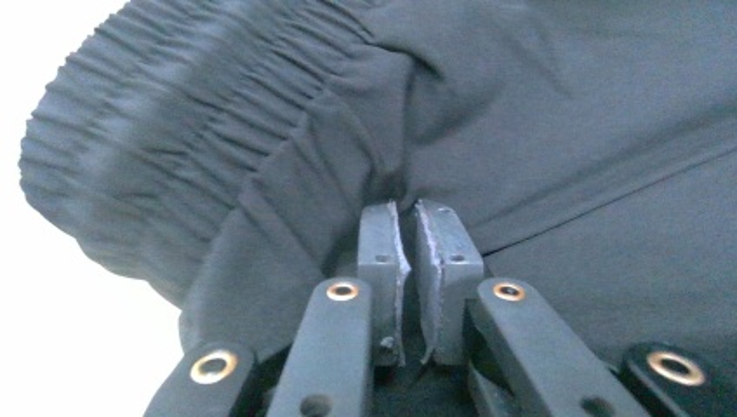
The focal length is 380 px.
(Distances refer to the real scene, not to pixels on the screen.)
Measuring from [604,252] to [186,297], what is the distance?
13.2cm

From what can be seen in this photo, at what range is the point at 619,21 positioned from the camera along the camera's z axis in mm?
169

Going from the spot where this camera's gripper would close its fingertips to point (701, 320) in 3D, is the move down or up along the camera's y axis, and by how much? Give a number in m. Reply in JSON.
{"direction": "down", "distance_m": 0.026}

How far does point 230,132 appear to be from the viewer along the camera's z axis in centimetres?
11.8

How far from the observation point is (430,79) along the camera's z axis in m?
0.14

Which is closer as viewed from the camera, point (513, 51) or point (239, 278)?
point (239, 278)

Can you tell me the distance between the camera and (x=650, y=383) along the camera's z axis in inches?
2.07

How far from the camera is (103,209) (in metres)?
0.11

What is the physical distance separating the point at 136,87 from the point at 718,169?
209mm

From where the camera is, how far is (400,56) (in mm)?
138

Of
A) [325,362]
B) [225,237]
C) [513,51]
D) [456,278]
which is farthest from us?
[513,51]

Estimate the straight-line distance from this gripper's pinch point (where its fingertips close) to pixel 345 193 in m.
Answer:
0.02

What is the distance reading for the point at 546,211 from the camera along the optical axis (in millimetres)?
132

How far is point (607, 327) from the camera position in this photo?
0.11 meters

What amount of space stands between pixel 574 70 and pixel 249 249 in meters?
0.15

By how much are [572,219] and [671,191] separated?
44 mm

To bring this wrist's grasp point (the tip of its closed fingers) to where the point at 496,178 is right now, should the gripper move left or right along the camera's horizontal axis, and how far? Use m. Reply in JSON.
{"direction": "right", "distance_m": 0.037}

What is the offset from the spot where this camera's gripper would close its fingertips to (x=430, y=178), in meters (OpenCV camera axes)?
(0.012, -0.018, 0.022)

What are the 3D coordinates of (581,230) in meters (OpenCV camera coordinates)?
(0.074, 0.007, 0.131)

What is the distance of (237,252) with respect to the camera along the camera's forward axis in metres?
0.10

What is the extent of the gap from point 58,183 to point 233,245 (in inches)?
2.21

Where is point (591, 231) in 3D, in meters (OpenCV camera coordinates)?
(0.078, 0.008, 0.131)

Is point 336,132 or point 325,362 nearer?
point 325,362

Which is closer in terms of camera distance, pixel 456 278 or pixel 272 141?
pixel 456 278

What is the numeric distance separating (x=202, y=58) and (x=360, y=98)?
5.3 cm

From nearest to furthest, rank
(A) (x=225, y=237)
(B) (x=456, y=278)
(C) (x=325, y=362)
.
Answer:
(C) (x=325, y=362)
(B) (x=456, y=278)
(A) (x=225, y=237)

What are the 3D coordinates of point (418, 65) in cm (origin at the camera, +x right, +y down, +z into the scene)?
(1.9, -5.5, 14.5)
